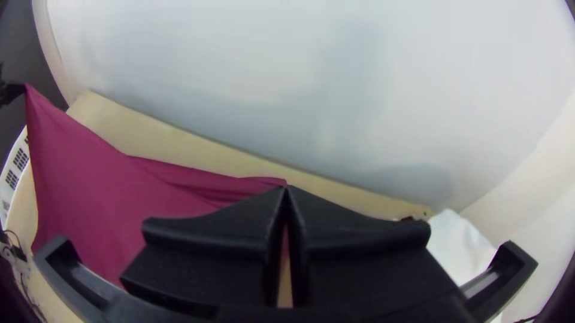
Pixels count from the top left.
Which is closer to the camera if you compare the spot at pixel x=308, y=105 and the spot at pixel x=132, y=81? the spot at pixel x=308, y=105
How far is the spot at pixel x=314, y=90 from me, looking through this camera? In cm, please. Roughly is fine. 34 cm
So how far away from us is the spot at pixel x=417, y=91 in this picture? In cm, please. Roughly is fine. 28 cm
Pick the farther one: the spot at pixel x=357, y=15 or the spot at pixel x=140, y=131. the spot at pixel x=140, y=131
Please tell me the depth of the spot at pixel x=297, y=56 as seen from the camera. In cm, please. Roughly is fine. 30 cm
